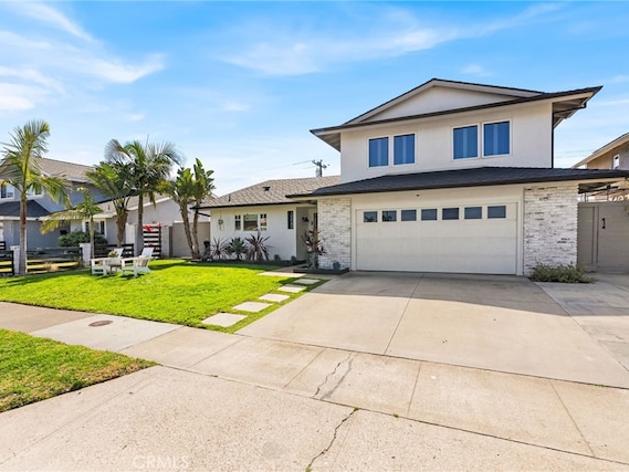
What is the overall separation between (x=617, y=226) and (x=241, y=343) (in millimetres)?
12922

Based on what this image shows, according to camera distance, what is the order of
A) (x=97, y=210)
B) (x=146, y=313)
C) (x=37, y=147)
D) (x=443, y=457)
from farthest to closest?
(x=97, y=210) → (x=37, y=147) → (x=146, y=313) → (x=443, y=457)

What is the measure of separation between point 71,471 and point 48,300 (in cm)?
793

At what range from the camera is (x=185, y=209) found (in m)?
16.9

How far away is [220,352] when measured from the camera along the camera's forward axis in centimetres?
480

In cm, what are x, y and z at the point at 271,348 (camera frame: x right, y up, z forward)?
(-67, -176, 492)

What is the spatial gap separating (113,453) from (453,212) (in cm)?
1108

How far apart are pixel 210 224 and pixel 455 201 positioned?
1328 cm

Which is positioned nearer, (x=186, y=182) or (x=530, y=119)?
(x=530, y=119)

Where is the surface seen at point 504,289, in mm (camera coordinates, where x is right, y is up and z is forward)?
(5192, -1450, 8582)

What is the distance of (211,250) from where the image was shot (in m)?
17.5

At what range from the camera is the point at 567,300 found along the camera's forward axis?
23.9ft

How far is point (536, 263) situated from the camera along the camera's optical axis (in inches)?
400

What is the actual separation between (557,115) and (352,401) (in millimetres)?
14115

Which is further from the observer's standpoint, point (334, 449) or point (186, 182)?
point (186, 182)

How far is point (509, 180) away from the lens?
9.56 metres

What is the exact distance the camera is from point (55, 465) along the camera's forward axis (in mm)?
2524

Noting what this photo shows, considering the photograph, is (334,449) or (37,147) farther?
(37,147)

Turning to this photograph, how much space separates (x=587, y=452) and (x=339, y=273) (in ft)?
31.0

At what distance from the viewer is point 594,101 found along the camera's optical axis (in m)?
10.9

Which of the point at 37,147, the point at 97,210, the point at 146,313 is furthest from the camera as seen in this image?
the point at 97,210

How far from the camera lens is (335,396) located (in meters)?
3.49

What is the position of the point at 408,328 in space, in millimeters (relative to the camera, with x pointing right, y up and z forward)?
(1690, -1671, 5663)
